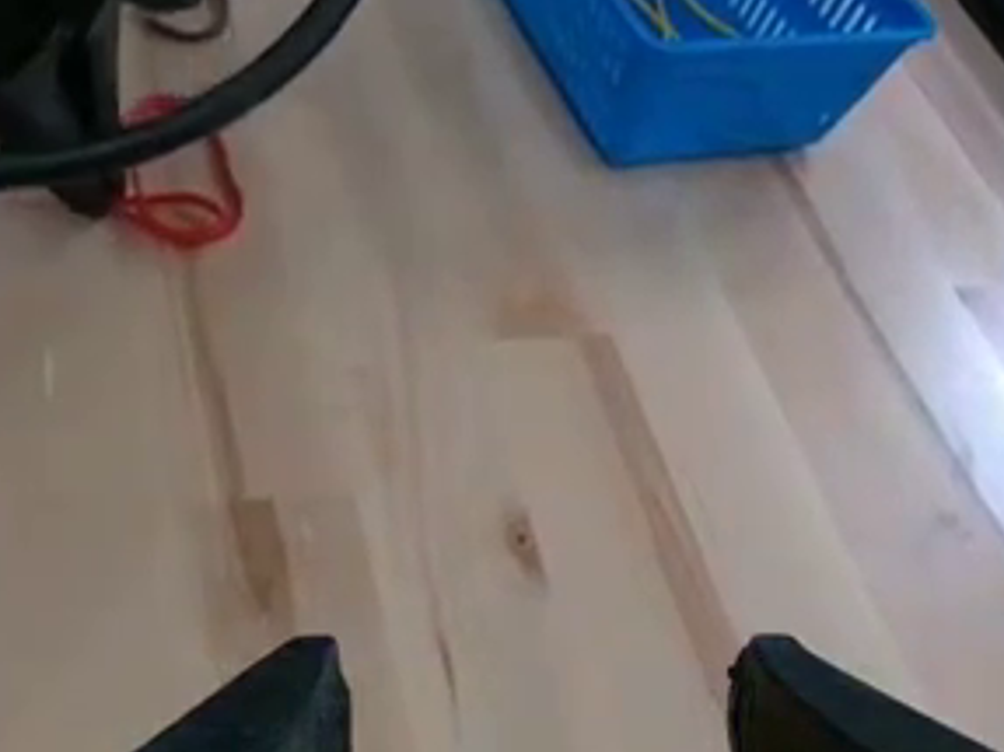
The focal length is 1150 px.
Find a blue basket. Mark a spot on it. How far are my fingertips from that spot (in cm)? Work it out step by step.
Where the fingertips would meet: at (560, 692), depth ≈ 10.9 cm
Blue basket: at (708, 92), depth ≈ 36.1 cm
Forward = object depth − fingertip depth = 36.1 − 10.9 = 25.2 cm
Right of the fingertips ≈ 7.2 cm
Down from the fingertips ≈ -14.7 cm
Straight-line distance = √(forward² + right² + down²) = √(25.2² + 7.2² + (-14.7)²) = 30.0 cm
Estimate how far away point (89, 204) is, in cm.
32.6
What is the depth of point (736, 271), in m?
0.369
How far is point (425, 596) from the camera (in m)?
0.279
